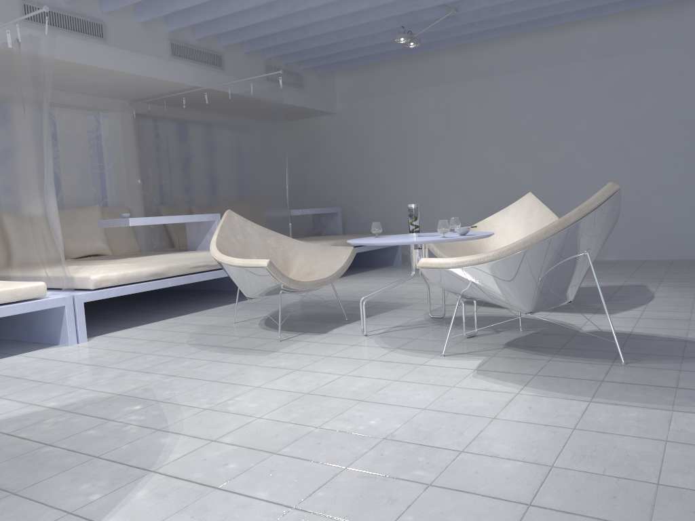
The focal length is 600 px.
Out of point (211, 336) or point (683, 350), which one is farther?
point (211, 336)

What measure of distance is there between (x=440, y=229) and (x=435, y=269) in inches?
20.0

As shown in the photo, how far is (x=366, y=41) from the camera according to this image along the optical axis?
6.45 meters

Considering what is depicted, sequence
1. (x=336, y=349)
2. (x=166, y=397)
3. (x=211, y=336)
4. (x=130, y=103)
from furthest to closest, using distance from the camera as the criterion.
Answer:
(x=130, y=103) → (x=211, y=336) → (x=336, y=349) → (x=166, y=397)

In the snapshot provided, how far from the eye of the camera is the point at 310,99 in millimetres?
7526

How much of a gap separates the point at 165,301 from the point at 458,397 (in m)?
3.71

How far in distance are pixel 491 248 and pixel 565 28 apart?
3468 mm

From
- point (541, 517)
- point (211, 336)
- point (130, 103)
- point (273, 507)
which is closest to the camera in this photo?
point (541, 517)

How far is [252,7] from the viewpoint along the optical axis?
506 cm

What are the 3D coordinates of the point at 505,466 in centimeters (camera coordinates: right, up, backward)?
(42, -55, -161)

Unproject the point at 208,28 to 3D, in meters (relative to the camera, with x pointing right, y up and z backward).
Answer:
(-1.33, 2.22, -5.75)

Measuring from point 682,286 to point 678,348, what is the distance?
198 centimetres

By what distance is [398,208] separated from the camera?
7.73 metres

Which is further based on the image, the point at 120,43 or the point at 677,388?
the point at 120,43

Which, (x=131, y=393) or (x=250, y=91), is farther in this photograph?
(x=250, y=91)

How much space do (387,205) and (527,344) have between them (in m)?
5.01

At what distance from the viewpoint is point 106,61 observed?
5005 mm

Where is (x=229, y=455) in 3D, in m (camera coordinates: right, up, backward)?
(-0.35, -0.58, -1.80)

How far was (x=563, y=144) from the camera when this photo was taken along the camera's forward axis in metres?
6.61

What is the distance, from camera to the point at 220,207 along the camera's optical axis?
5.90 metres

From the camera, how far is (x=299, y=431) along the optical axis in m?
1.96

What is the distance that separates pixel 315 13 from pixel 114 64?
184cm

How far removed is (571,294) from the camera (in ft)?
9.04
